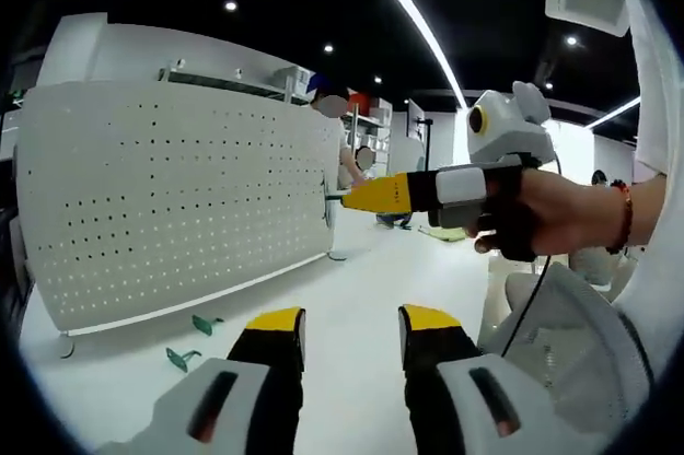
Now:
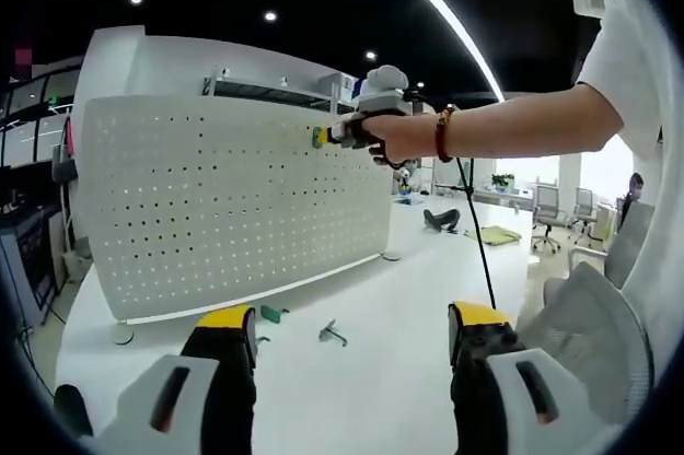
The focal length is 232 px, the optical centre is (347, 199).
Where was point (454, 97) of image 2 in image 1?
[412, 94]
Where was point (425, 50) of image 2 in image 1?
[385, 46]
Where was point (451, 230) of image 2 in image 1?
[404, 226]
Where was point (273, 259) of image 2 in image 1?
[216, 259]
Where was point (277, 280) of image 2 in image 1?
[221, 282]
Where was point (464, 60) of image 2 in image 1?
[425, 57]
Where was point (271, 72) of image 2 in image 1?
[227, 64]
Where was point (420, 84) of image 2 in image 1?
[377, 80]
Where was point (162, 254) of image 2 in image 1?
[103, 256]
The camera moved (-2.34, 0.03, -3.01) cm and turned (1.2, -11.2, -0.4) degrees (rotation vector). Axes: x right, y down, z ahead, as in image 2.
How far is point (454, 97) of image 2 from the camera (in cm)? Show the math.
Same point in image 1: (412, 94)
Lens distortion: too large to triangulate
Depth by eye ~ 471.9 cm
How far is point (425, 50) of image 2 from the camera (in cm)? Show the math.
Same point in image 1: (385, 46)
Lens distortion: too large to triangulate
Depth by eye ~ 304.7 cm
